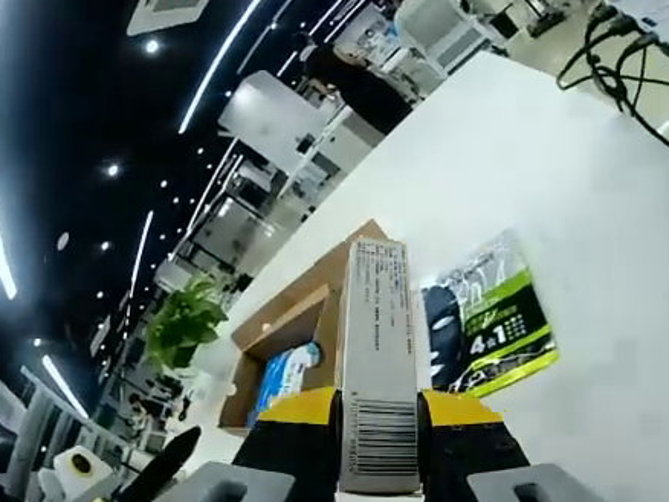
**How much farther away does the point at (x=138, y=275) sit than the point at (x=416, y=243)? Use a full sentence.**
How much farther the point at (x=138, y=275) is than the point at (x=416, y=243) from the camera: 15.6 ft.

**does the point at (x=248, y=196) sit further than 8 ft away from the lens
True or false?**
True

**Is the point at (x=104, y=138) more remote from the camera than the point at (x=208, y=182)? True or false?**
False

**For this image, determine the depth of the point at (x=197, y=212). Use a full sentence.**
The range from the camera to the point at (x=197, y=212) is 17.9 ft.

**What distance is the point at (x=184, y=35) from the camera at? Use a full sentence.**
In this image, the depth of the point at (x=184, y=35) is roughly 8.3 ft.

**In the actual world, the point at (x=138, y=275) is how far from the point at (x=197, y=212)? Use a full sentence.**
Going straight from the point at (x=138, y=275) to the point at (x=197, y=212) covers 5.5 ft.

